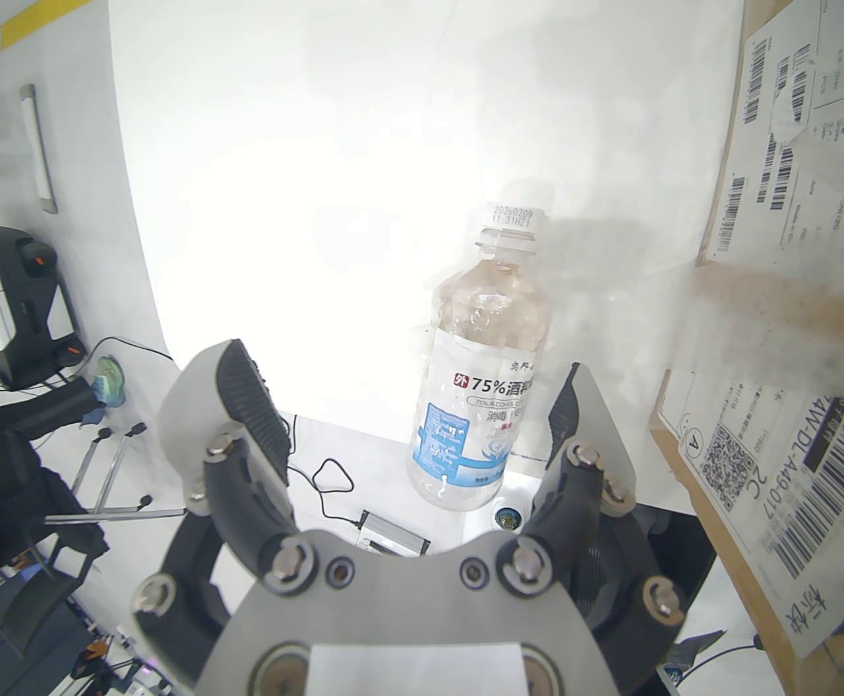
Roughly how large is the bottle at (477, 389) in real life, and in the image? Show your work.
True size ≈ 17.4 cm
Opposite edges: (457, 510), (508, 206)
Size in pixels = √((508 − 457)² + (510 − 206)²) = 308 px
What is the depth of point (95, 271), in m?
1.228
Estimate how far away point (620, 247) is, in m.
0.171
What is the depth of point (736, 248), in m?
0.131
